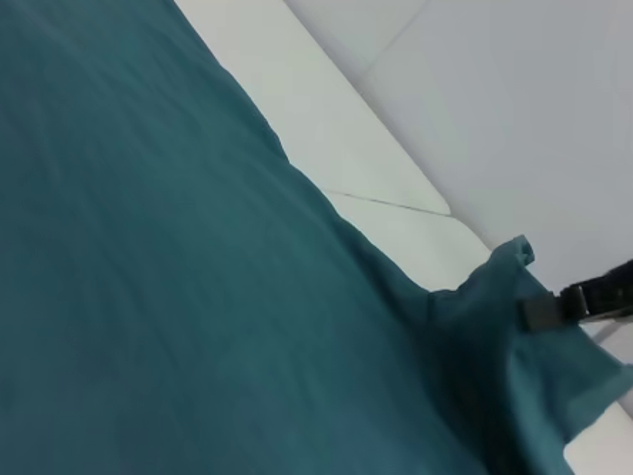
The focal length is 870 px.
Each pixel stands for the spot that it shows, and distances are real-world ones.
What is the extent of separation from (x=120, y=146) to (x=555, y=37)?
1.657ft

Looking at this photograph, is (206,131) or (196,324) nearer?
(196,324)

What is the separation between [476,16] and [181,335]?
1.965 feet

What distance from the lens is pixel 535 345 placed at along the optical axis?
51.1 centimetres

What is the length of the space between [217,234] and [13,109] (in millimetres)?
125

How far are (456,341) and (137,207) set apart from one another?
0.742ft

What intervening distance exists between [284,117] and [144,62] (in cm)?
16.3

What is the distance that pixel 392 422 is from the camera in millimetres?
471

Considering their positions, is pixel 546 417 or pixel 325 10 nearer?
pixel 546 417

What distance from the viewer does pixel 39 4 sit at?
539 mm

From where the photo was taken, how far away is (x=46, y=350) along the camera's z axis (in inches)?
12.97

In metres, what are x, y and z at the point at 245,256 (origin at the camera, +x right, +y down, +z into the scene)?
(-0.040, 0.011, 0.494)

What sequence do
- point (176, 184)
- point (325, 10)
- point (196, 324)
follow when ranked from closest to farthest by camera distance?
1. point (196, 324)
2. point (176, 184)
3. point (325, 10)

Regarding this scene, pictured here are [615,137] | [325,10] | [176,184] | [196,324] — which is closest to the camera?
[196,324]

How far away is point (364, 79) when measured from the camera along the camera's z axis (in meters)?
0.965

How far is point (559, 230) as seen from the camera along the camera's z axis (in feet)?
2.736

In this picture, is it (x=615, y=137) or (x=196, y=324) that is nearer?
(x=196, y=324)

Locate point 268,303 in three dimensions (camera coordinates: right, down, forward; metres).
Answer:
(-0.026, 0.036, 0.472)

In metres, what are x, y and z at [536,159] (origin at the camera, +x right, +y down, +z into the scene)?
(0.215, -0.077, 0.846)

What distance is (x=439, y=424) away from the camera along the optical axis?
19.76 inches

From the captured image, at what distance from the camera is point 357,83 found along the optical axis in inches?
38.18

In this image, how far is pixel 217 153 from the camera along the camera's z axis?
56.8 cm

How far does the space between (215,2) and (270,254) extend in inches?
15.51
